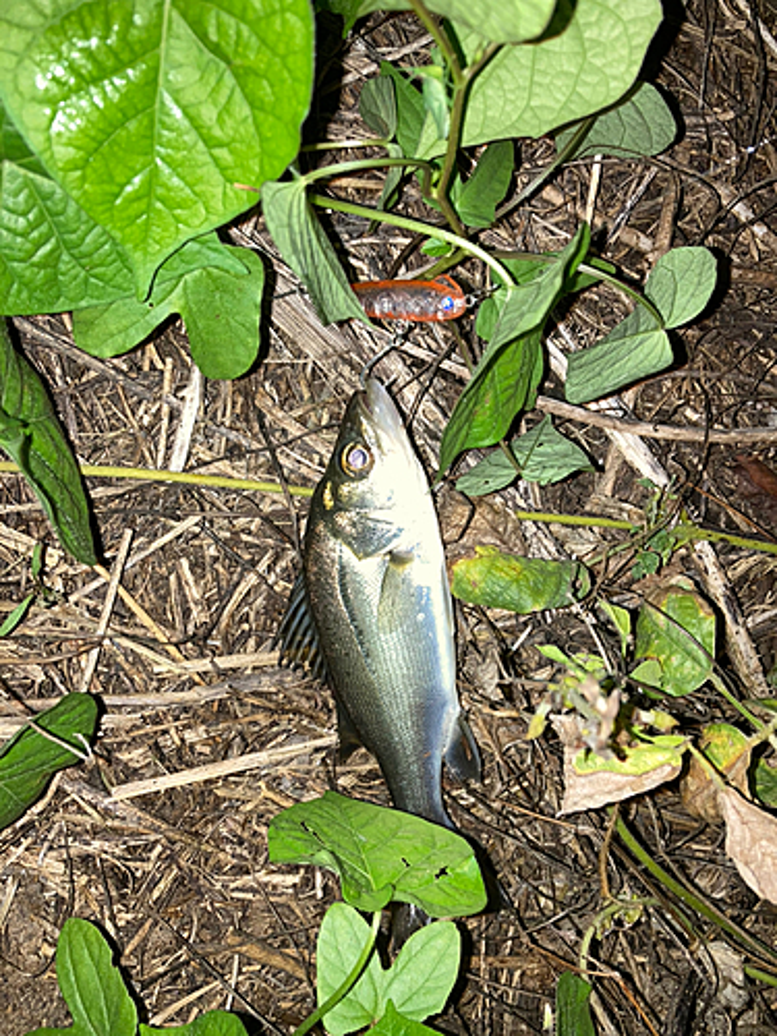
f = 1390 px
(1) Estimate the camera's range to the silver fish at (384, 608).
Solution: 20.2 in
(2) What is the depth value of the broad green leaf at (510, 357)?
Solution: 18.4 in
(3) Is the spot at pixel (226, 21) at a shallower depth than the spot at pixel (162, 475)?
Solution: Yes
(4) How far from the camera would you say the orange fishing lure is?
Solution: 20.1 in
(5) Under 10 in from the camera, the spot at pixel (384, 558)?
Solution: No
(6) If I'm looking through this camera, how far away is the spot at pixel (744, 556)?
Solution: 22.4 in
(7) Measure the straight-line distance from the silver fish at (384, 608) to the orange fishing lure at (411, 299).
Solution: 4.5 in
